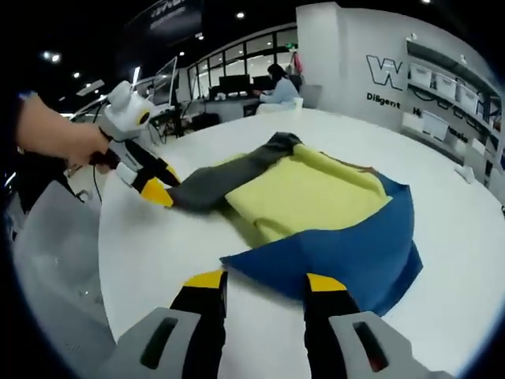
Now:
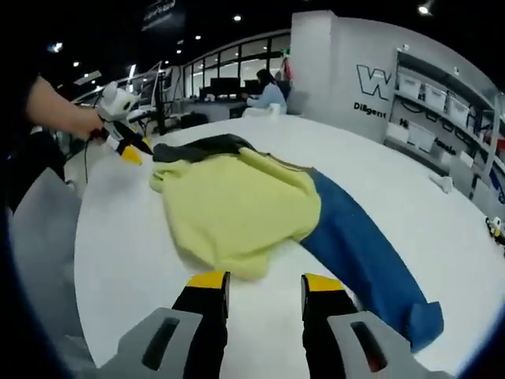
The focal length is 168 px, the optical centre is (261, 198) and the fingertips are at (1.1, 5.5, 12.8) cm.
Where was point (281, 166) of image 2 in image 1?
[345, 167]
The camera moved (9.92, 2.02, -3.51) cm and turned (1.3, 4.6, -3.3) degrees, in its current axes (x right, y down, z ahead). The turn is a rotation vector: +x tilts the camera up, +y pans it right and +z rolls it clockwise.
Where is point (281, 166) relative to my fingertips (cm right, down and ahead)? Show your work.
Match in image 1: (345, 167)
Lens distortion: too large to triangulate
Estimated depth ≈ 32.8 cm
Right of the camera ≈ 4.0 cm
Down from the camera ≈ -6.4 cm
Offset = (right, down, depth) - fingertips = (4.0, -6.4, 32.8) - (1.1, 5.5, 12.8) = (2.9, -11.9, 20.0) cm
Would closing now pinch that exact spot? no
